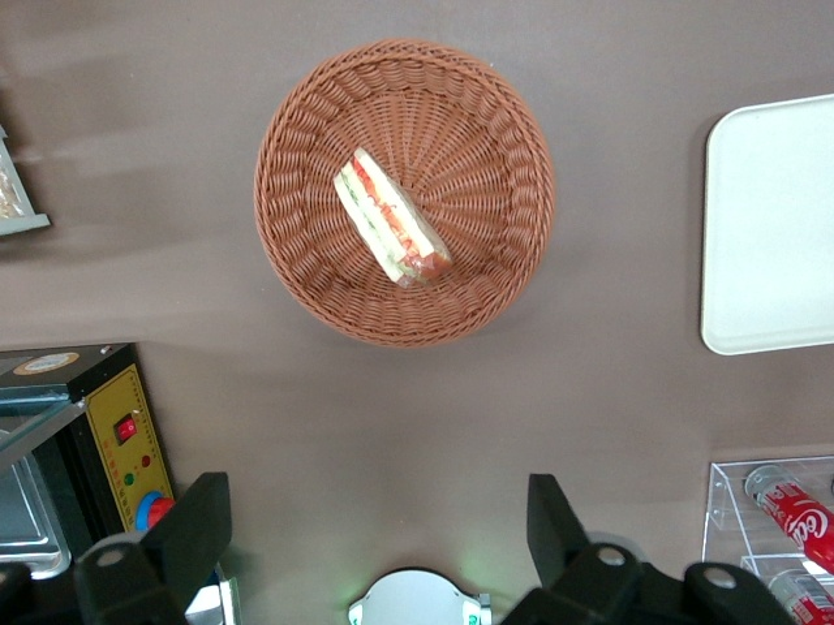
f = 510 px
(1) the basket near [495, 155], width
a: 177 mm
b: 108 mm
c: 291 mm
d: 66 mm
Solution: c
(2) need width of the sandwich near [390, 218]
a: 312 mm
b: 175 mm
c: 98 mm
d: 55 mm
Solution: d
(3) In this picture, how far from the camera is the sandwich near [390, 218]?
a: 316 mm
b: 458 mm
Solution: b
